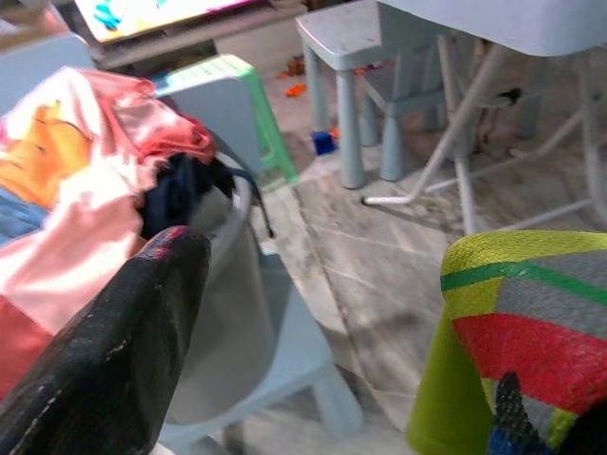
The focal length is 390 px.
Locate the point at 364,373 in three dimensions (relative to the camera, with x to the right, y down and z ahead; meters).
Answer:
(0.135, 0.336, 0.878)

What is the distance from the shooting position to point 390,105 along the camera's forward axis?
1168 mm

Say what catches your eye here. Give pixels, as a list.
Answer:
- green fabric (517, 323)

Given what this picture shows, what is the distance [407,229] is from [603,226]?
1.735 feet

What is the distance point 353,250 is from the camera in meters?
1.15

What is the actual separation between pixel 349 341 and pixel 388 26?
0.81 meters

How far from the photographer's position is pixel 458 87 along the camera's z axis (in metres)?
0.81

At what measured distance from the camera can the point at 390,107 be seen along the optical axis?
3.838ft

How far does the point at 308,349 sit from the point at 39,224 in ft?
1.47

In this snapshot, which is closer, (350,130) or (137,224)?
(137,224)

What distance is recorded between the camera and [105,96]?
0.45m

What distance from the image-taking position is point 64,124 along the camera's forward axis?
0.38 m

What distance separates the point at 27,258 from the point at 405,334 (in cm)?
82.6

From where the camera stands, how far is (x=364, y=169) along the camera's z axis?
131.6cm

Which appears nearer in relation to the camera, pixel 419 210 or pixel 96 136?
pixel 96 136

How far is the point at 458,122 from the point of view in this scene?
755 mm

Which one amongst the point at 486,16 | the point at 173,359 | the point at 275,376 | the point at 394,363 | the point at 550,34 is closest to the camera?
the point at 173,359

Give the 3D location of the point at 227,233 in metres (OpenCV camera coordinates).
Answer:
(-0.084, 0.006, 0.402)
